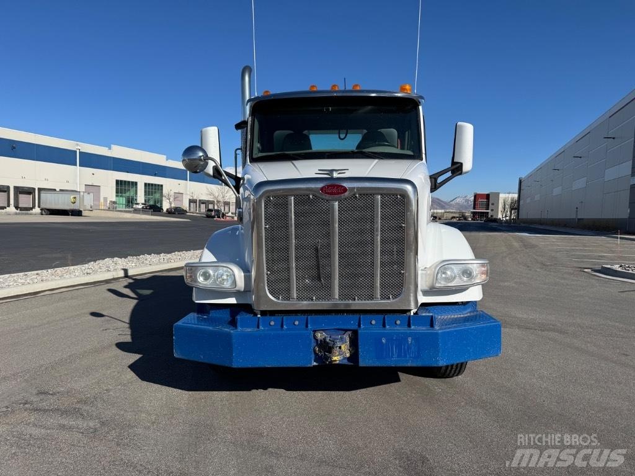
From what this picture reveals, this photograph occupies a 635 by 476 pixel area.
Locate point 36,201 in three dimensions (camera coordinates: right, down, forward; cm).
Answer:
(-3749, -492, 6088)

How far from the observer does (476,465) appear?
276 cm

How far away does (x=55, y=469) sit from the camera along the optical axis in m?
2.70

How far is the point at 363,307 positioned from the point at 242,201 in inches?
58.8

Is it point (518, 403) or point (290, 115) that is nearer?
point (518, 403)

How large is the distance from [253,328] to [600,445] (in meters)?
2.46

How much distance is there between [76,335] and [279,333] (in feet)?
11.6

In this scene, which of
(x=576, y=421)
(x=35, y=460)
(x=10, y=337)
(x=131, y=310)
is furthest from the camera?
(x=131, y=310)

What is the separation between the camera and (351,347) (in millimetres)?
3260

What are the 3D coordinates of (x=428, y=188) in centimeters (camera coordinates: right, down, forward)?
(96, -43, 392)

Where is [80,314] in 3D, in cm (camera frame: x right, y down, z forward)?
(-342, 110, 657)

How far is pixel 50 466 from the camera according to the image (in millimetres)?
2732

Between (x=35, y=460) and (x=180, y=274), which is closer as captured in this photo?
(x=35, y=460)

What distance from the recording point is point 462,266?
139 inches

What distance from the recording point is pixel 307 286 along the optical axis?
11.1ft

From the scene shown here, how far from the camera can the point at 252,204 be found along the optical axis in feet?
11.2

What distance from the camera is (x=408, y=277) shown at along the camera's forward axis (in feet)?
11.0

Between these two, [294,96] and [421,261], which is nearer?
[421,261]

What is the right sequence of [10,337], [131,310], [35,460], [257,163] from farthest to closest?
1. [131,310]
2. [10,337]
3. [257,163]
4. [35,460]

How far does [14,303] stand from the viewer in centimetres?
735

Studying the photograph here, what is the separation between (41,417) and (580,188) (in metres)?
62.9

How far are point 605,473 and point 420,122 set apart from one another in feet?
10.3

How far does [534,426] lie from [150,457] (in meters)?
2.62
